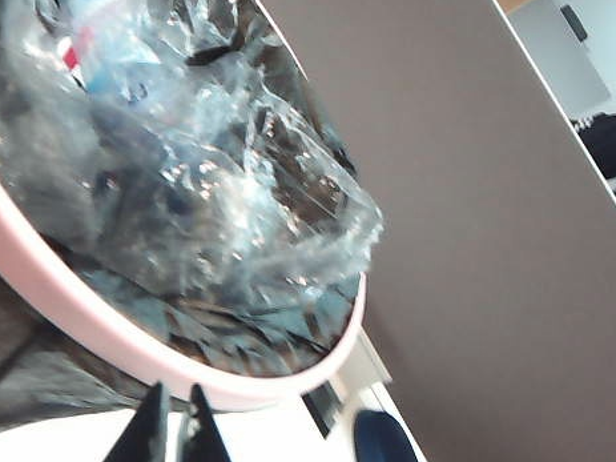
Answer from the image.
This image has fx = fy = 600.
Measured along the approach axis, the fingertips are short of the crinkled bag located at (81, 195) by 10cm.
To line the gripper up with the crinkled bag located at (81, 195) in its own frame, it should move 4cm left and 3cm down.
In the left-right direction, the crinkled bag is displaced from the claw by 4cm left.
